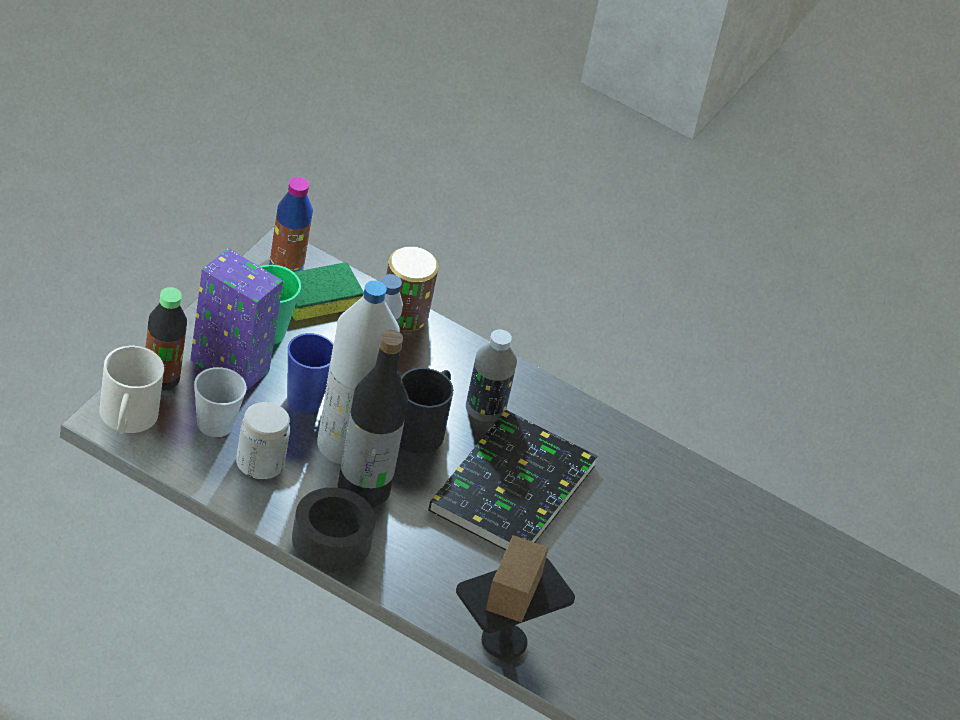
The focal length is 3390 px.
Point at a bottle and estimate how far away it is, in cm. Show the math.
Position in the image: (168, 335)
Endpoints: (146, 336), (184, 340)
Size in pixels = sqrt((184 - 146)^2 + (340 - 336)^2) = 38 px
Physical size: about 5.4 cm
Distance from the camera = focal length * physical size / size in pixels = 3390 * 5.4 / 38 = 481.7 cm
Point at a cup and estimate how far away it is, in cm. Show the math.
Position in the image: (218, 400)
Endpoints: (220, 367), (220, 436)
Size in pixels = 436 - 367 = 69 px
Physical size: about 9.8 cm
Distance from the camera = focal length * physical size / size in pixels = 3390 * 9.8 / 69 = 481.5 cm
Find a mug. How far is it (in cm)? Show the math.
Position in the image: (426, 409)
Endpoints: (426, 452), (427, 368)
Size in pixels = sqrt((427 - 426)^2 + (452 - 368)^2) = 84 px
Physical size: about 12.1 cm
Distance from the camera = focal length * physical size / size in pixels = 3390 * 12.1 / 84 = 488.3 cm
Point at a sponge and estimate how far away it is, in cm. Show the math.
Position in the image: (326, 291)
Endpoints: (299, 295), (358, 283)
Size in pixels = sqrt((358 - 299)^2 + (295 - 283)^2) = 60 px
Physical size: about 9.3 cm
Distance from the camera = focal length * physical size / size in pixels = 3390 * 9.3 / 60 = 525.5 cm
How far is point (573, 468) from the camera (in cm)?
487.0
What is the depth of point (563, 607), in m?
4.571
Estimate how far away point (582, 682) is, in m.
4.614
